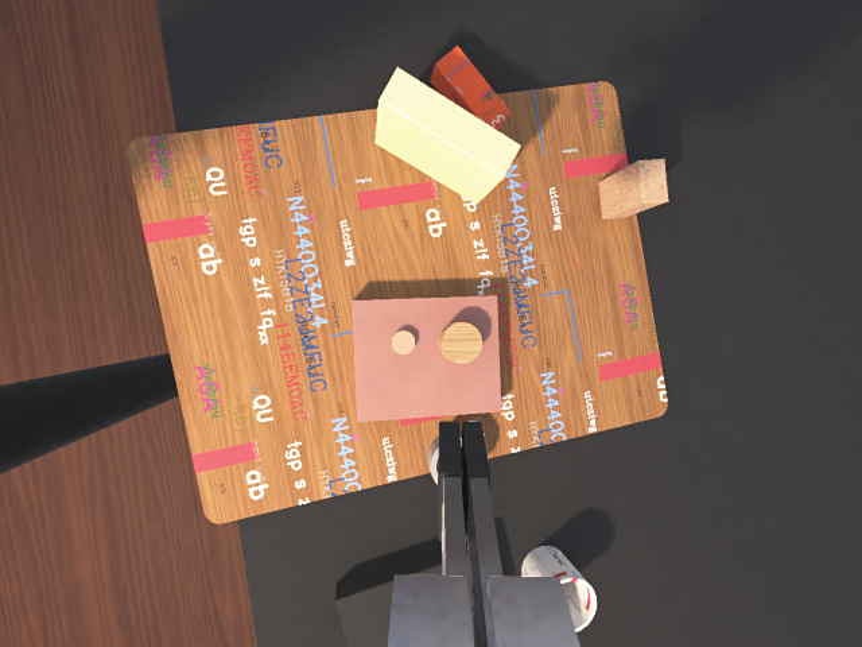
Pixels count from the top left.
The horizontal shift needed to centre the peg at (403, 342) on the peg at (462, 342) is 4.4 cm.
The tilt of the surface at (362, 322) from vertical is 90 degrees.
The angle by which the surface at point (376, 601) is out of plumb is 90 degrees.
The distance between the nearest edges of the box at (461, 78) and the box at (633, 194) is 9.9 cm.
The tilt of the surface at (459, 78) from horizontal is 1 degree.
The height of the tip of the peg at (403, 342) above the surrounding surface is 0.6 cm.
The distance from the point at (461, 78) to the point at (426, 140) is 7.6 cm.
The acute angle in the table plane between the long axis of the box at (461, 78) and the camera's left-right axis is 48 degrees.
